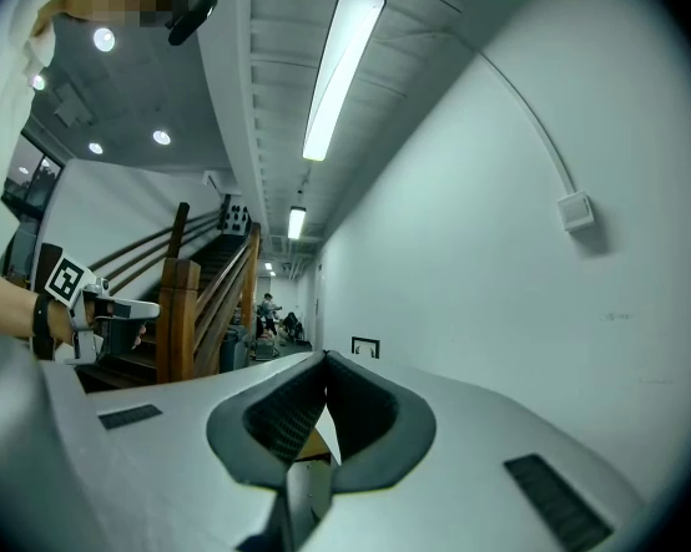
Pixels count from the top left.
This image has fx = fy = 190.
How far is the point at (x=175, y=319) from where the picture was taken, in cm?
Estimated at 73.2 centimeters.
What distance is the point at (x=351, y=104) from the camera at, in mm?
1130 millimeters, roughly.
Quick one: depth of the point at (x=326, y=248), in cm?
339.7 centimeters or so.
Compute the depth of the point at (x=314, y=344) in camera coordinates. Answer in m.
About 3.850 meters from the camera.
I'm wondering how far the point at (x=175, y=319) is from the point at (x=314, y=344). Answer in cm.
It comes to 335.4 centimeters.
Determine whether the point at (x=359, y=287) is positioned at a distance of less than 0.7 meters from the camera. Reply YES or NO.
NO
